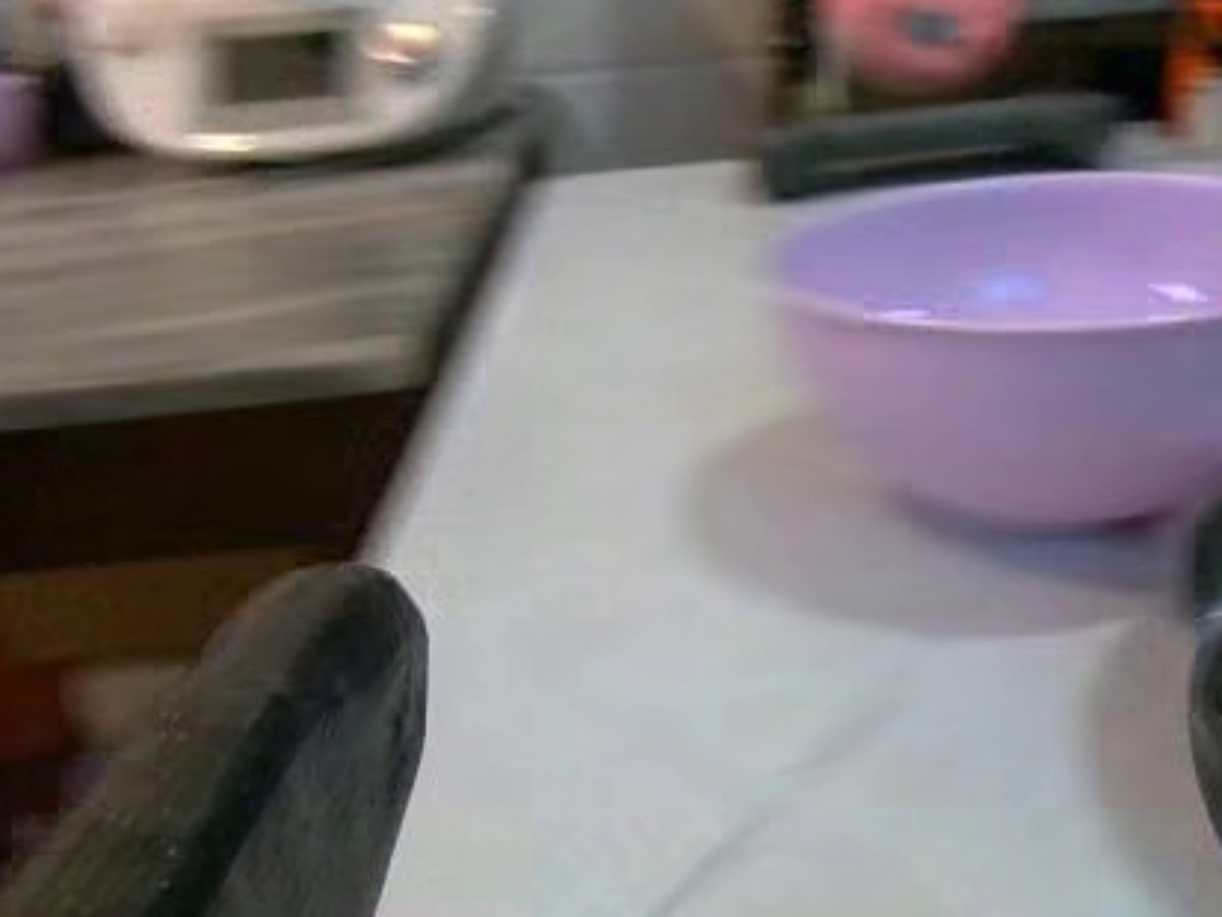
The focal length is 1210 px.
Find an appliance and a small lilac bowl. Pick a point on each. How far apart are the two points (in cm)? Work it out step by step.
Appliance: at (264, 10), depth ≈ 78.1 cm
Small lilac bowl: at (1048, 350), depth ≈ 23.1 cm
Gap across the image ≈ 48.9 cm
Depth gap = 78.1 - 23.1 = 55.0 cm
Total distance = √(gap across the image² + depth gap²) = √(48.9² + 55.0²) = 73.6 cm
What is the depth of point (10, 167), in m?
0.890
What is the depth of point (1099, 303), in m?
0.335
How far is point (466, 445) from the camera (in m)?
0.378
